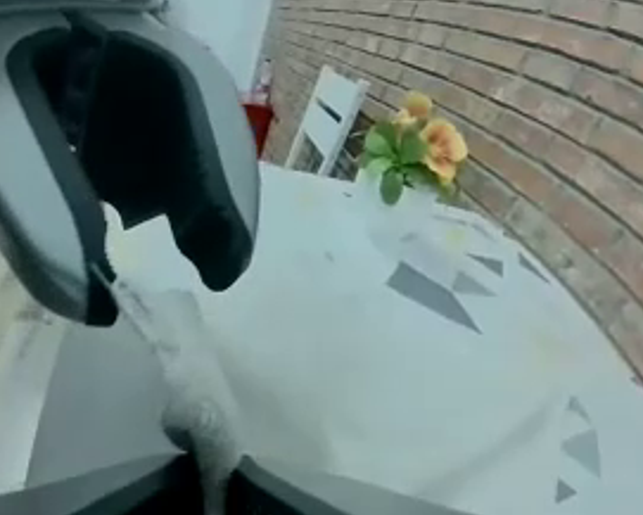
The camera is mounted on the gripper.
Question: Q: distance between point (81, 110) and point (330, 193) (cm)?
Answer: About 36.8 cm.

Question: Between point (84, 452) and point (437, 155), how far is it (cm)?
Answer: My estimate is 35.4 cm.

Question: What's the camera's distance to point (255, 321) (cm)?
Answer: Roughly 23.0 cm.

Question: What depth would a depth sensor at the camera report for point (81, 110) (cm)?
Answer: Its depth is about 10.8 cm.

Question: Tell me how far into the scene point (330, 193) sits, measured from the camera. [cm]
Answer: Roughly 46.2 cm from the viewpoint.

